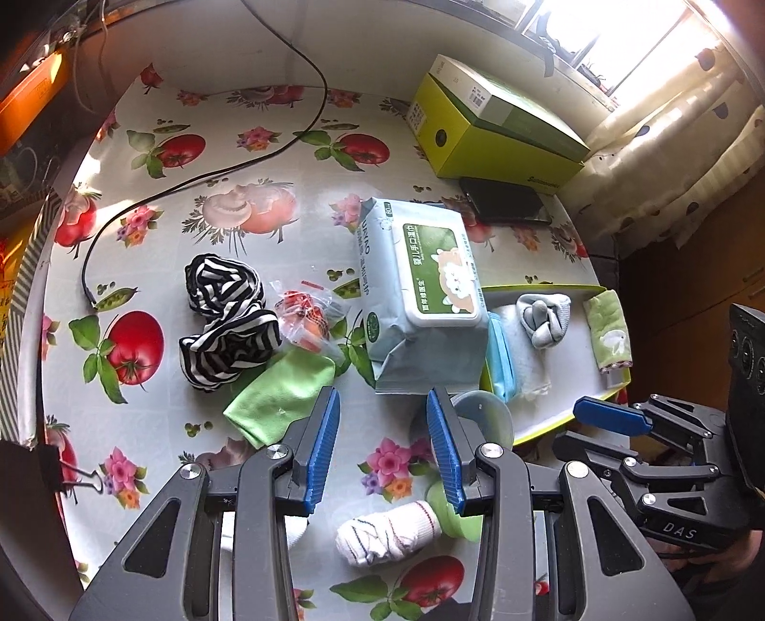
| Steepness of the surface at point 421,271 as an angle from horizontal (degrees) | 5 |
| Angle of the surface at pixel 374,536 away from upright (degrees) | 57 |
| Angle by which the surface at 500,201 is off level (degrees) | 1 |
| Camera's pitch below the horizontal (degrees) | 63 |
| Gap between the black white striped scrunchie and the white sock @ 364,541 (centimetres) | 13 |
